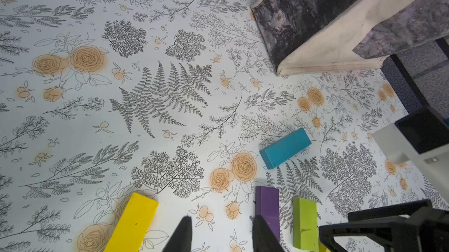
1. Tell me the distance from the camera to the teal block @ (x=280, y=151).
Approximately 27.2 cm.
2. Give the along-axis distance from the fingertip plane to the short lime green block @ (x=305, y=207).
Approximately 11.4 cm.
3. In which direction and by how much should the end effector translate sideways to align with the short lime green block @ (x=305, y=207)?
12.1 cm to the right.
4. am i left of the teal block @ (x=280, y=151)
(Y/N)
Y.
5. How far does the hand need to go straight ahead to be even with the purple block @ (x=267, y=194)?
Approximately 11.2 cm.
6. Am I to the right of the purple block @ (x=267, y=194), meaning I should slide left? (Y/N)
N.
